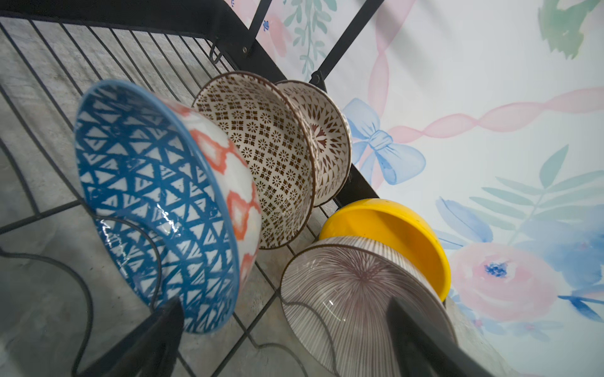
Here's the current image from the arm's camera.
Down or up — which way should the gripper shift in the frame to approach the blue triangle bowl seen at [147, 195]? Up
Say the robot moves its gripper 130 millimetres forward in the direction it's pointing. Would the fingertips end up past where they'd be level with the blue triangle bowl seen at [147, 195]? Yes
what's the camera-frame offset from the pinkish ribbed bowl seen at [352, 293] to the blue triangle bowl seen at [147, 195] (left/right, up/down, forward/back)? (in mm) Left by 153 millimetres / up by 83 millimetres / back by 44 millimetres
